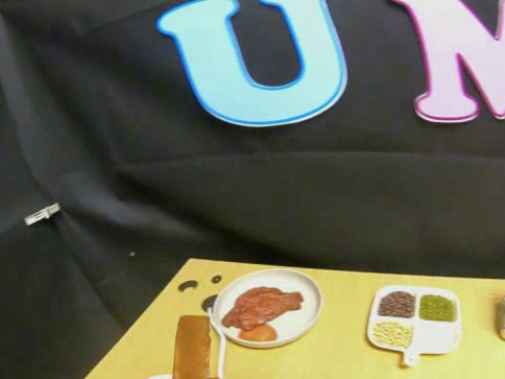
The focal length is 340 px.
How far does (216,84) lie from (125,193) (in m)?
0.42

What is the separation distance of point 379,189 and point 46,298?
866 millimetres

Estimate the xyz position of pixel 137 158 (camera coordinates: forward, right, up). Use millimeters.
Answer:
(781, -269, 92)

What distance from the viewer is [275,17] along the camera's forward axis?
0.54m

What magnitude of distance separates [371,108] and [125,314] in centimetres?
94.6

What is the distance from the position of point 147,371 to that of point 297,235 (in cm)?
44.7

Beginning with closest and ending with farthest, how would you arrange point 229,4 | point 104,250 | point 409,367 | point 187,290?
point 409,367, point 229,4, point 187,290, point 104,250

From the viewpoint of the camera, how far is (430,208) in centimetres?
61.4

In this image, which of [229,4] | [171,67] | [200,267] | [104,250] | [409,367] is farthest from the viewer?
[104,250]

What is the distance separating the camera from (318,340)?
506 millimetres

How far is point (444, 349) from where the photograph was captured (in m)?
0.41

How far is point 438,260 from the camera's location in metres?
0.65

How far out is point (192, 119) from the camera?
694 millimetres

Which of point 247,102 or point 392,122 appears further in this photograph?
point 247,102

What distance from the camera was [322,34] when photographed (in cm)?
53.7

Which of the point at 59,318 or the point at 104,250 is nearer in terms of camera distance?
the point at 59,318

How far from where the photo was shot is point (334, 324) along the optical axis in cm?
53.8

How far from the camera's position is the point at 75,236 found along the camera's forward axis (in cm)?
87.7

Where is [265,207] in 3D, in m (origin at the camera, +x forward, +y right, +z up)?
(0.740, 0.029, -0.043)

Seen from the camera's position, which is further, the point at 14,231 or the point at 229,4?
the point at 14,231

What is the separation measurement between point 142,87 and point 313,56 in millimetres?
361

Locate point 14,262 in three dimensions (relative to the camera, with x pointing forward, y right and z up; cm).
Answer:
(68.8, -59.3, -18.8)

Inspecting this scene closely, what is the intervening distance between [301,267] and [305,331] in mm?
273
